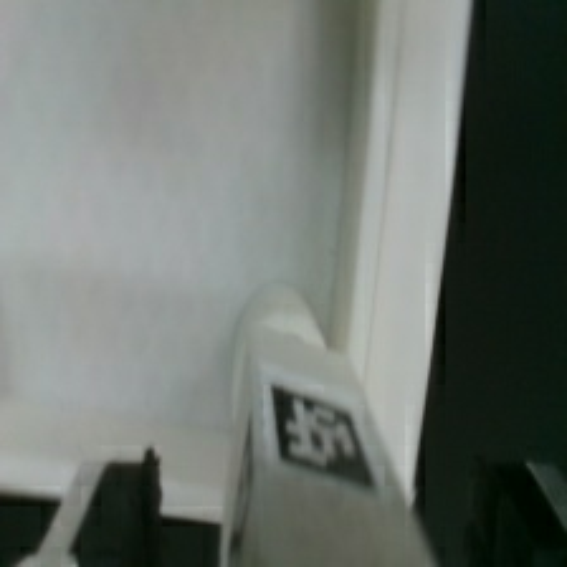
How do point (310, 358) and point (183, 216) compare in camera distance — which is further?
point (183, 216)

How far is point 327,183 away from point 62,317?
9.8cm

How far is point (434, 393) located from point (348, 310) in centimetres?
5.6

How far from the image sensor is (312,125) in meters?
0.14

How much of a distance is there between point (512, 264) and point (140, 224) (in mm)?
144

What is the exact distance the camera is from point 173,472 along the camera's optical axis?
0.13 metres

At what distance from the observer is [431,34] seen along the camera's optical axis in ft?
0.39

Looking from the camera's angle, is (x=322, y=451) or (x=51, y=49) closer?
(x=322, y=451)

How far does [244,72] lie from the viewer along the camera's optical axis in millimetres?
139

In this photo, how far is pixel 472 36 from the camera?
0.485ft

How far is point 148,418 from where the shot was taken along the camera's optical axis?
0.15 metres

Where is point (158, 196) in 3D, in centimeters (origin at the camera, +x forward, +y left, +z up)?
(14.0, 4.5, 1.6)

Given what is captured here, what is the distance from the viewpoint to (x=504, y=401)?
16.9cm

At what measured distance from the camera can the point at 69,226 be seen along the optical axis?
138 mm

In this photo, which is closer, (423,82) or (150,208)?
(423,82)

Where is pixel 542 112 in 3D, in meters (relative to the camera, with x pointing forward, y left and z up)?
(0.155, -0.099, 0.036)

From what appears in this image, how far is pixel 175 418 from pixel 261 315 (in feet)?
0.15

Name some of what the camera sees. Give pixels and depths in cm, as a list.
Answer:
- leg (305, 418): 8.7 cm
